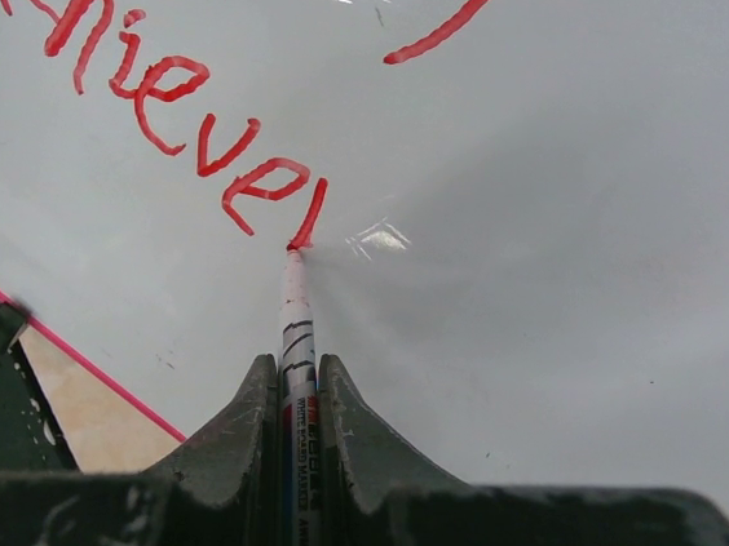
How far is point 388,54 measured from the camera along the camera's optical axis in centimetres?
14.4

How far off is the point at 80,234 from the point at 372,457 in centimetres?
18.4

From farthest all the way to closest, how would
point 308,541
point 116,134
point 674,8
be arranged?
point 116,134
point 674,8
point 308,541

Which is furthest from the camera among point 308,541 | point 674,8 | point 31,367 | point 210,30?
point 31,367

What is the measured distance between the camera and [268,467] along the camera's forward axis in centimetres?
7.5

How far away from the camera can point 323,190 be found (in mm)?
172

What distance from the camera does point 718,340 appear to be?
0.16 m

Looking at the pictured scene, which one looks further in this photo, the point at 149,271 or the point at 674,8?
the point at 149,271

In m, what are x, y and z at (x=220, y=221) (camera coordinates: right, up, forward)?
(-0.050, 0.018, 0.191)

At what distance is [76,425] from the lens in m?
0.30

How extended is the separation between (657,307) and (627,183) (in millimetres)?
39

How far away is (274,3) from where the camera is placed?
14.6 cm

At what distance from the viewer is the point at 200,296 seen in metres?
0.21

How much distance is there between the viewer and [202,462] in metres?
0.08

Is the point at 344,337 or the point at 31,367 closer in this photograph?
the point at 344,337

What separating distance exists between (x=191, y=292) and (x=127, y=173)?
0.167 ft

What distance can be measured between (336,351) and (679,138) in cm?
12.5

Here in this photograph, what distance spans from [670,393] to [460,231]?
8.0cm

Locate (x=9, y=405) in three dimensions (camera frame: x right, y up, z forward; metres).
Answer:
(-0.199, -0.075, 0.295)

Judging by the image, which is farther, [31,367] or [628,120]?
[31,367]

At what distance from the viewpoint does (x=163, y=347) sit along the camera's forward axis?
0.24m

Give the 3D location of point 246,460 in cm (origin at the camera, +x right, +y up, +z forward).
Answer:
(-1.7, -2.7, 7.8)

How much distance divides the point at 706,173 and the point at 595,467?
0.359 feet
